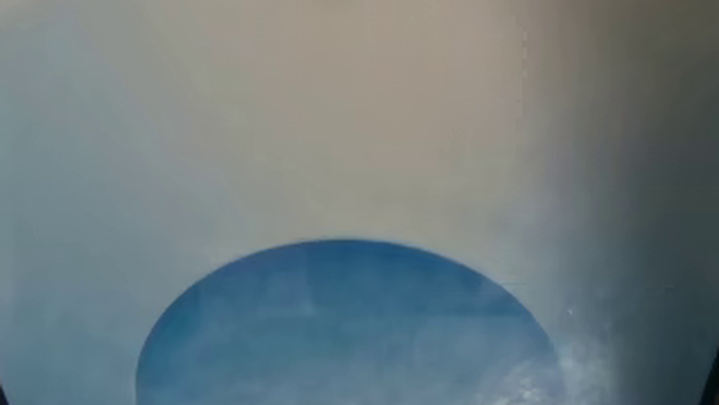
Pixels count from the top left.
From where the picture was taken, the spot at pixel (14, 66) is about 6.3cm away.
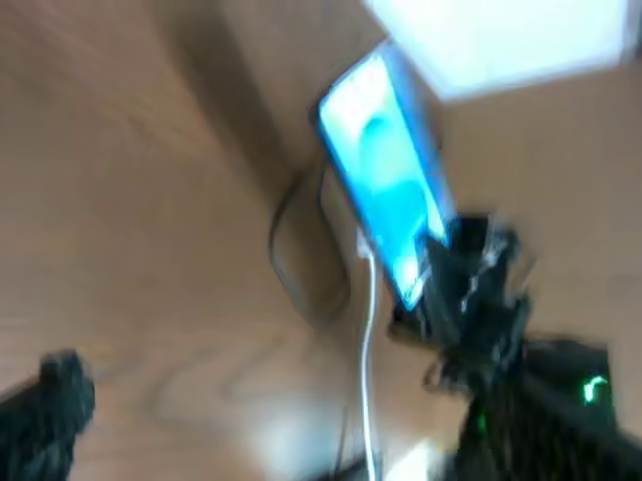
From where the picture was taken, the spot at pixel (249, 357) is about 45.3cm away.
